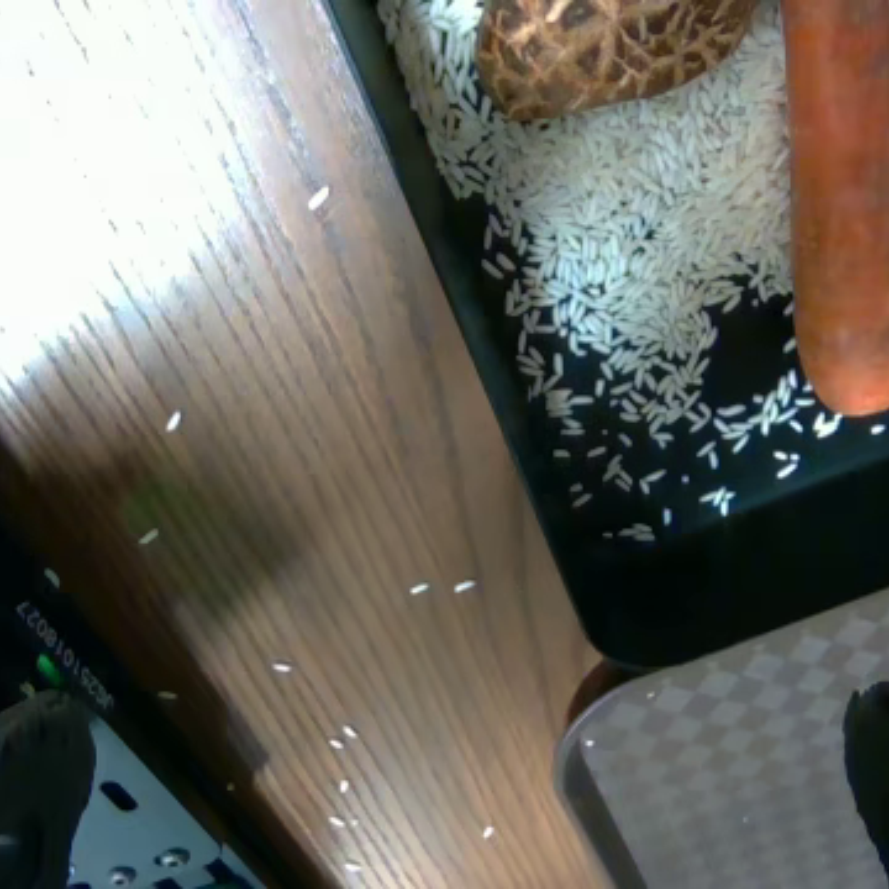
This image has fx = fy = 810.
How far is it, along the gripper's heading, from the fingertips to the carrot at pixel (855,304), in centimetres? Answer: 11.5 centimetres ahead.
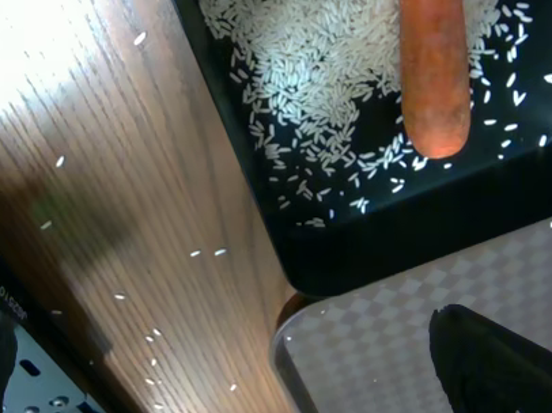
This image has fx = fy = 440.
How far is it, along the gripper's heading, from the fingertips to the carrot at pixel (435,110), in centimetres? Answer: 11.5 centimetres ahead.
